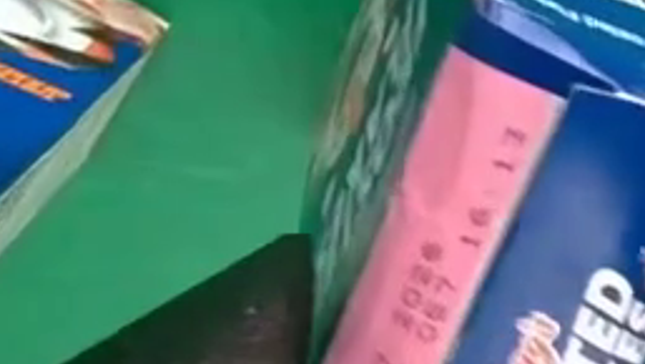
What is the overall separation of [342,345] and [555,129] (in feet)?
0.116

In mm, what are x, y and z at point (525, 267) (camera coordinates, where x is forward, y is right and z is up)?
(85, 22, -9)

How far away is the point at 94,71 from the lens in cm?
16.8

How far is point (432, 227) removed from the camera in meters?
0.087

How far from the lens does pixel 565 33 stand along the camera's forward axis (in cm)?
8.1

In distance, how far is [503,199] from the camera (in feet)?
0.275

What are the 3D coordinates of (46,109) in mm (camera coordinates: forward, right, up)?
(147, -45, 12)

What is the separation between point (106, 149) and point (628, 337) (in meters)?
0.174

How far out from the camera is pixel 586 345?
8.8 centimetres

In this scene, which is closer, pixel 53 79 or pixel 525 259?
pixel 525 259

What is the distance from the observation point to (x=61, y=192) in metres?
0.240

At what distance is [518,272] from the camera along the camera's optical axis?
0.281 ft

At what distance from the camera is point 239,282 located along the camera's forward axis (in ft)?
0.306

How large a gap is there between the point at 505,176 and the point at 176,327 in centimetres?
3.5

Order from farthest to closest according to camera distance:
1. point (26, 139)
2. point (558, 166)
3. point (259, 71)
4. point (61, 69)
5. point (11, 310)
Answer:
point (11, 310), point (259, 71), point (61, 69), point (26, 139), point (558, 166)

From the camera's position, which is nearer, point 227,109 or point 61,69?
point 61,69
